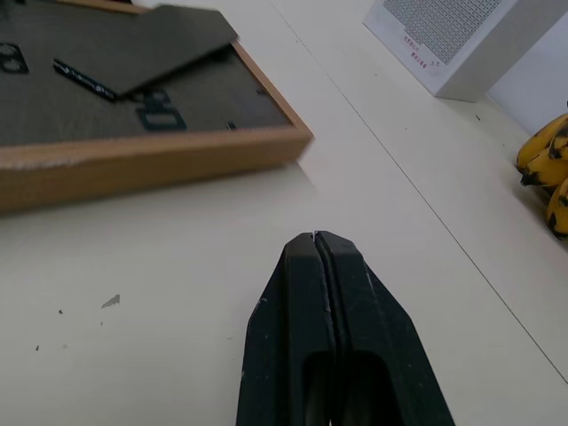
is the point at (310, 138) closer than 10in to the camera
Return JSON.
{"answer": true}
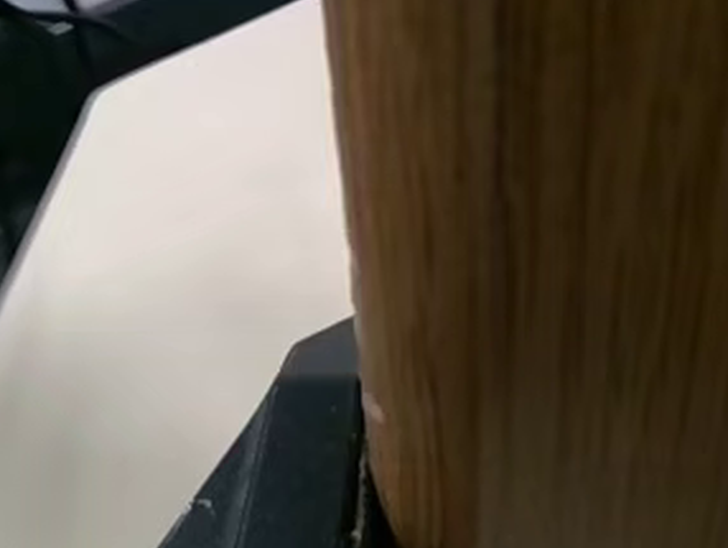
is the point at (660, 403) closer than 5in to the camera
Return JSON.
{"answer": true}
